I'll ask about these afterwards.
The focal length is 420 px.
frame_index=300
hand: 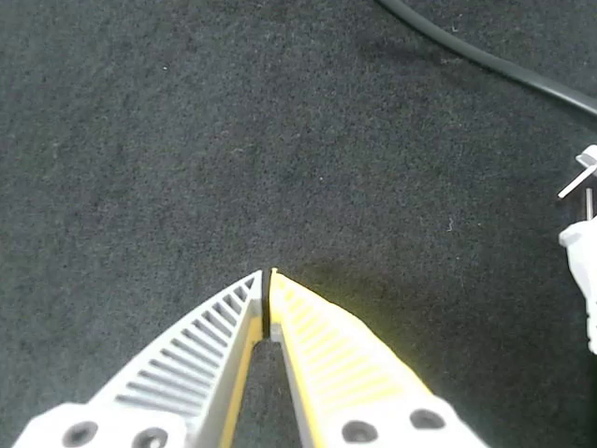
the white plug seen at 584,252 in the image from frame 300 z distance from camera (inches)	5.3
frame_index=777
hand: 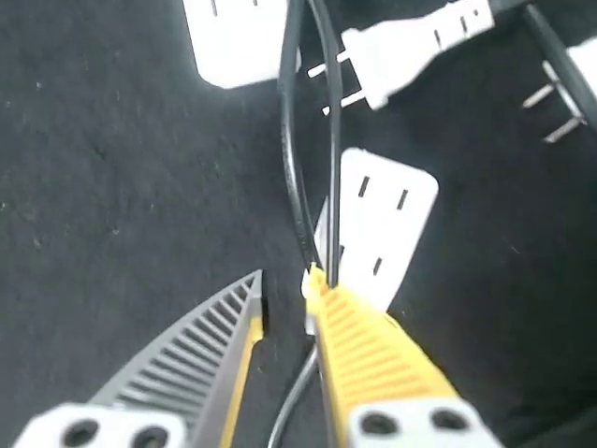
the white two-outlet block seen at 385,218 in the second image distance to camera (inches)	4.9
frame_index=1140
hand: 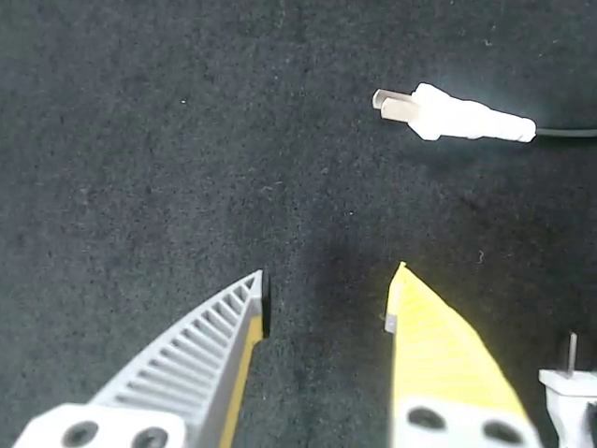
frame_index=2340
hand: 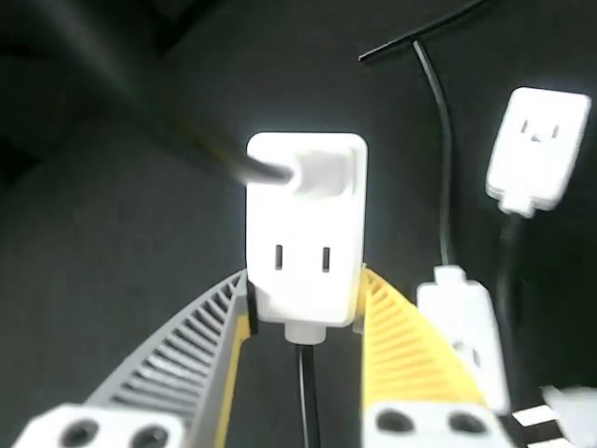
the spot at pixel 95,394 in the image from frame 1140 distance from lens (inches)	6.2
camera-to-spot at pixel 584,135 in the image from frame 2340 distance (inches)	8.0
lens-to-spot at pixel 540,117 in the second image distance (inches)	5.3
